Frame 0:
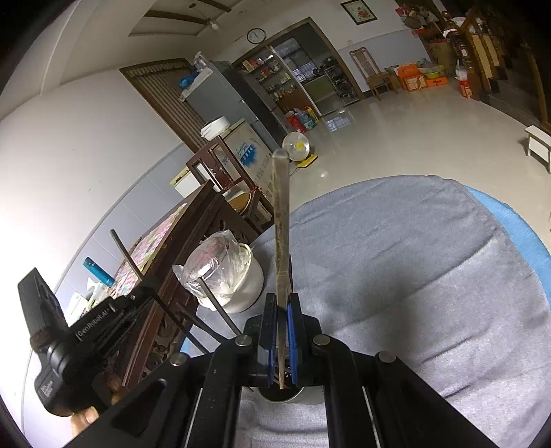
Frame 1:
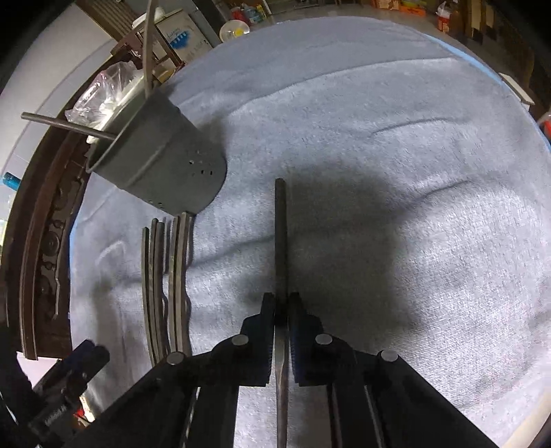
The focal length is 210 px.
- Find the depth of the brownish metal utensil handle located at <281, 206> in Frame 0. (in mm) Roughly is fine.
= 77
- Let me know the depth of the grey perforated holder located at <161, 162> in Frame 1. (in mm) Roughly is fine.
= 122
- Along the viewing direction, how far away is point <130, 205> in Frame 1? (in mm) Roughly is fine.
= 225
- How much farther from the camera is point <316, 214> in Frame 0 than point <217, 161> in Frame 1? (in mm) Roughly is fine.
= 407
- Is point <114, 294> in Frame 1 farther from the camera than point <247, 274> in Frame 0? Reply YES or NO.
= NO
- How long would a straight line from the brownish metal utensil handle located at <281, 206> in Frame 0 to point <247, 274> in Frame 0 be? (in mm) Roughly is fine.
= 377
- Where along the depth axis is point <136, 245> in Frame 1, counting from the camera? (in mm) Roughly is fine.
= 196
